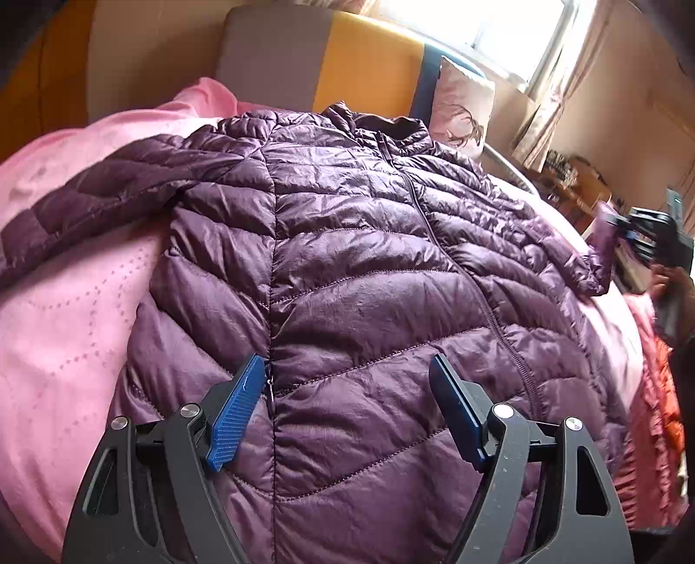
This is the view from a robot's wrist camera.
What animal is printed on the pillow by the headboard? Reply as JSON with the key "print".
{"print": "deer"}
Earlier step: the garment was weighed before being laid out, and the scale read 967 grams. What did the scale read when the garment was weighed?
967 grams
How far into the scene is the headboard at (348, 65), counting from the camera, in centimeters?
Its depth is about 70.6 centimetres.
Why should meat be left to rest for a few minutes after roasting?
Resting helps the meat hold on to its juices when it is cut.
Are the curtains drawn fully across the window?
No, the window is uncovered and bright light is coming in.
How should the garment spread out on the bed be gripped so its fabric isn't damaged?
Pinch the fabric gently near a seam or hem and lift slowly so the thin shell doesn't snag or tear.
